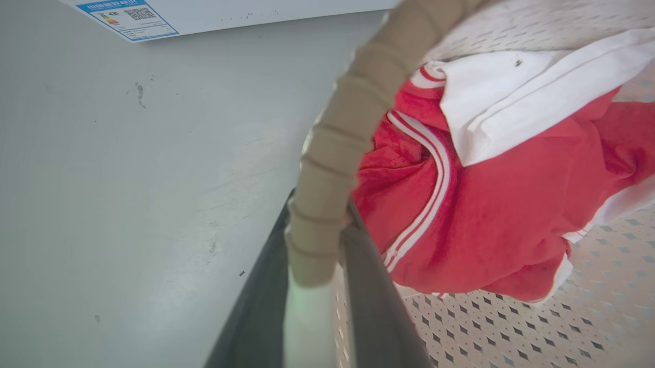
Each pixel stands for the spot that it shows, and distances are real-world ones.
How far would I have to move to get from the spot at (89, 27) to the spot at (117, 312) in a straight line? about 46.8 centimetres
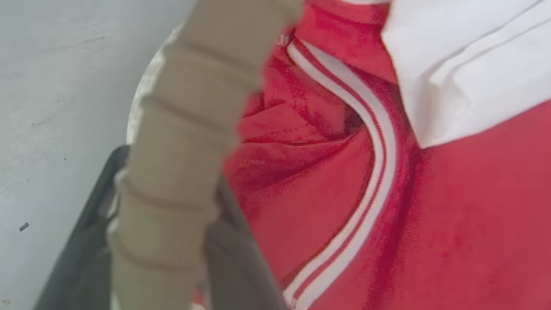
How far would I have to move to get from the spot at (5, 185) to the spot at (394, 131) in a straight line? about 38.9 centimetres
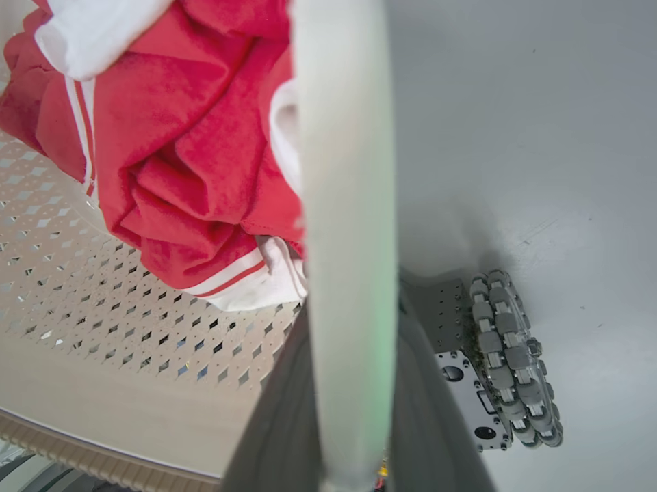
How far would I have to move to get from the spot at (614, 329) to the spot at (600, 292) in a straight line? about 5.7 centimetres
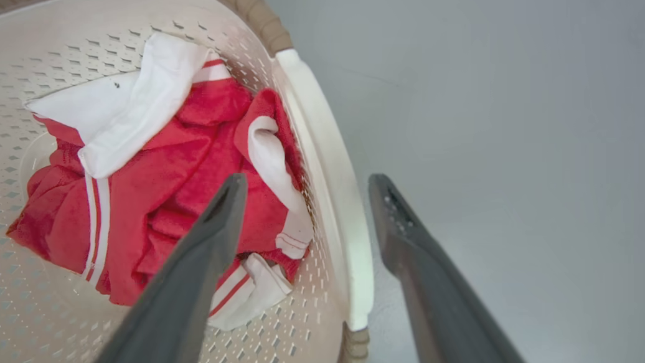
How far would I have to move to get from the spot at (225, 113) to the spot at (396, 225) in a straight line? about 16.6 centimetres
